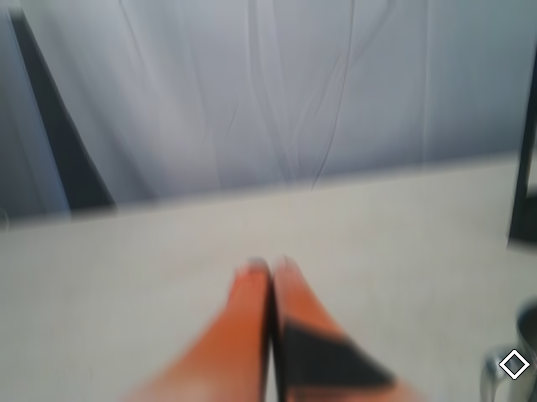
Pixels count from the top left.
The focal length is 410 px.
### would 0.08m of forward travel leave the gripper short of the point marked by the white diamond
yes

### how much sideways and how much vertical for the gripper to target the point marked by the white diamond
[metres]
0.147 right, 0.119 down

